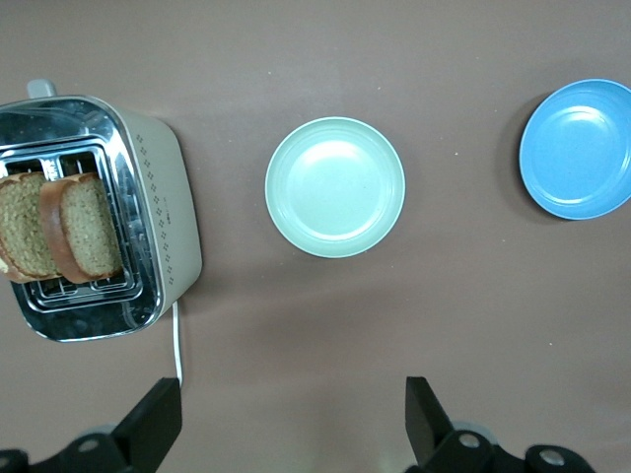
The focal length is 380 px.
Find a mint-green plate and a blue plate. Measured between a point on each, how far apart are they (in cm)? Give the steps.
Mint-green plate: pixel (335, 188), depth ≈ 55.9 cm
Blue plate: pixel (581, 148), depth ≈ 55.6 cm
Offset in the image plane ≈ 36.6 cm
Depth offset = 55.9 − 55.6 = 0.3 cm
Total distance = √(offset in the image plane² + depth offset²) = √(36.6² + 0.3²) = 36.6 cm
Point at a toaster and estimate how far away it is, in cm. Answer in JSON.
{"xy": [163, 212], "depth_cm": 42.7}
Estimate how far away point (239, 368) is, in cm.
61.0
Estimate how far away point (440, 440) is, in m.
0.111
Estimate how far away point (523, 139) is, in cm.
54.0
